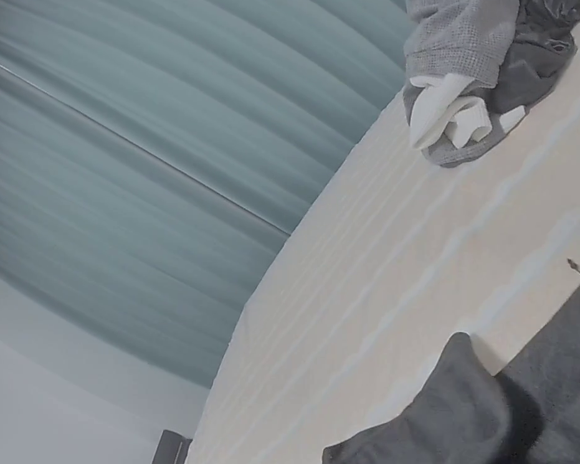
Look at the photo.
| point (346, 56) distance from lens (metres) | 1.39 |
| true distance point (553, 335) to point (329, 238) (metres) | 0.58 |
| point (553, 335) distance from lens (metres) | 0.09 |
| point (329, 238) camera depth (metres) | 0.67 |
